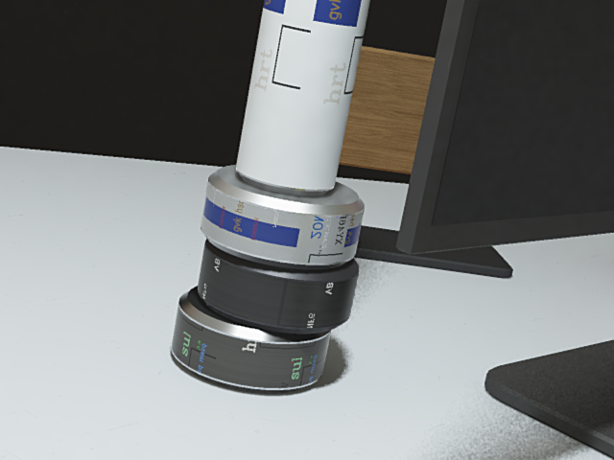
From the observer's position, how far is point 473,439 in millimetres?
626

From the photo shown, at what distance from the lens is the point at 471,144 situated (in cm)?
47.8

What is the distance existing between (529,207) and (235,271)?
169 mm

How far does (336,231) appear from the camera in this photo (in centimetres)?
61.7

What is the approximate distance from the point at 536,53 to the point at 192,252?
0.415m

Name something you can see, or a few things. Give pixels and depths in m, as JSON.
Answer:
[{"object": "can", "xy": [276, 293], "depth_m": 0.616}]

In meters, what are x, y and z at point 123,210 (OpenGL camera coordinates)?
(-0.142, 0.015, -0.930)

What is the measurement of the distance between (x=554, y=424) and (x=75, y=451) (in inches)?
10.55

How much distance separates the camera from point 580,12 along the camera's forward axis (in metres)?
0.502

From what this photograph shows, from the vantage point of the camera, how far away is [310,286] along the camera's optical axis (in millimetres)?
618

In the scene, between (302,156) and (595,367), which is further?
(595,367)

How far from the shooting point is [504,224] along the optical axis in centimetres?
51.3

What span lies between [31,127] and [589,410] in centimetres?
324.8

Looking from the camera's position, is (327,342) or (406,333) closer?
(327,342)

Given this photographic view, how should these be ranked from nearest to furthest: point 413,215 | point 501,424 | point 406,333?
point 413,215
point 501,424
point 406,333

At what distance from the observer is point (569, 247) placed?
107.9cm

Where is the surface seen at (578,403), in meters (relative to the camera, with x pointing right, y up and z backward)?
(0.152, -0.098, -0.675)

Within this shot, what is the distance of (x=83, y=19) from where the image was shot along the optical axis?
144.14 inches
